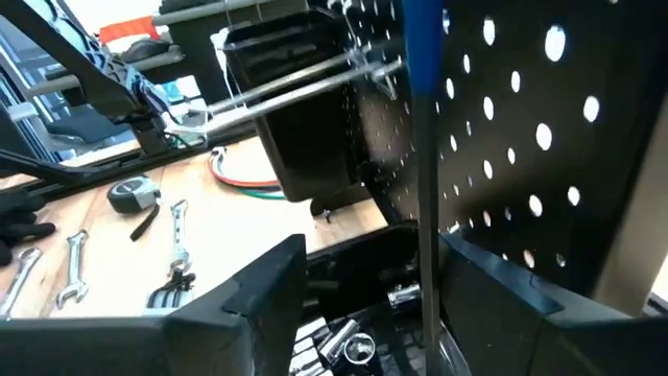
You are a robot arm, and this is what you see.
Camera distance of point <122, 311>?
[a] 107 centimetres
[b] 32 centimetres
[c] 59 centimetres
b
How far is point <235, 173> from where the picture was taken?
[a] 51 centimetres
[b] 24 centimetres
a
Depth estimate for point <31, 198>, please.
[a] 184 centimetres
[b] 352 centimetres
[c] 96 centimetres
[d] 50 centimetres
d
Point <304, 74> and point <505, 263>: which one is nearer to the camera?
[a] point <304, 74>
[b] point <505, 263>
b
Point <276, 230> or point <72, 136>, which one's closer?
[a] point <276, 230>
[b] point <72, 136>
a
